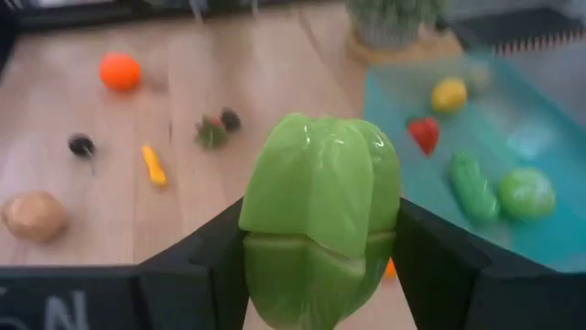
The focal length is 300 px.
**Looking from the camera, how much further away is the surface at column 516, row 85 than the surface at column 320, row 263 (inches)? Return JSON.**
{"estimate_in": 11.4}

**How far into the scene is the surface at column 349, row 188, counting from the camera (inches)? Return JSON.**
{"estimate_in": 3.1}

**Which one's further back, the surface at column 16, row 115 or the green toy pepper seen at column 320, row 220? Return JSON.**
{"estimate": "surface at column 16, row 115"}

